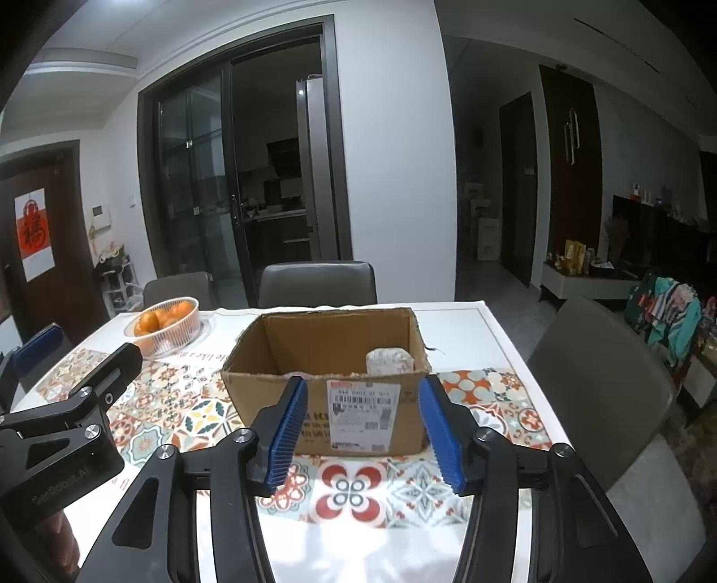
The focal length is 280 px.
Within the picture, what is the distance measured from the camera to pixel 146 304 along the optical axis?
0.857 m

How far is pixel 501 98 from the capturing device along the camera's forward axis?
7.510ft

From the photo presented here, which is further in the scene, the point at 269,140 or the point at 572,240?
the point at 269,140

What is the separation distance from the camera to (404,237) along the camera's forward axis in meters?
1.480

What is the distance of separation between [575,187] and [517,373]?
2432 millimetres

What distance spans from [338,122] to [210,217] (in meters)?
1.066

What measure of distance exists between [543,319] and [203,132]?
116.97 inches

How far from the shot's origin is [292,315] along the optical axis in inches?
15.97

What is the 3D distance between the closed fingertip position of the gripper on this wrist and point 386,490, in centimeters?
24.5

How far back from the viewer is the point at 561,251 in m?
2.061

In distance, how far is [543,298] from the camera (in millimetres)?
2257

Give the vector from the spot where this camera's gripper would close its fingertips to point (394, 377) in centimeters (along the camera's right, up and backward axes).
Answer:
(3.0, -3.0, -13.6)

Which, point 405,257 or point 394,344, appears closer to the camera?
point 394,344

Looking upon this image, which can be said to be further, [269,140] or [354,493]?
[269,140]

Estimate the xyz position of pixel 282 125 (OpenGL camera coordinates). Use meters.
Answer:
(-1.046, 2.405, -2.945)

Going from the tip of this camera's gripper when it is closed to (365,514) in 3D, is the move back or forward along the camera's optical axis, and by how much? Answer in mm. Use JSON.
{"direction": "forward", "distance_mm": 128}

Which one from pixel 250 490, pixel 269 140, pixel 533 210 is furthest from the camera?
pixel 269 140

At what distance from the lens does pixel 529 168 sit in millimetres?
2199

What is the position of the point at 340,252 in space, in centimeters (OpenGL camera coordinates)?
(-13.1, 33.1, -160.3)

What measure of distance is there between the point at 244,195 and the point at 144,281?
2.259 metres

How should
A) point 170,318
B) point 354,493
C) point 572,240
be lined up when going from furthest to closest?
1. point 572,240
2. point 170,318
3. point 354,493

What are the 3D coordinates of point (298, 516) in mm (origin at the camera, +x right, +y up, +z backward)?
(-76, -246, -255)

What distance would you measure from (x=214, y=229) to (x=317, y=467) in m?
1.823

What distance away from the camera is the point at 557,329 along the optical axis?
48.0 cm

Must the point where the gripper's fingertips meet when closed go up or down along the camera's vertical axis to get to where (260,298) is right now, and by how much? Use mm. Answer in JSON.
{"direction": "up", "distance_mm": 70}

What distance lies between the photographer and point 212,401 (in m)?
0.443

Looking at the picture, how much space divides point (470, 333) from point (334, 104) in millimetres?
1356
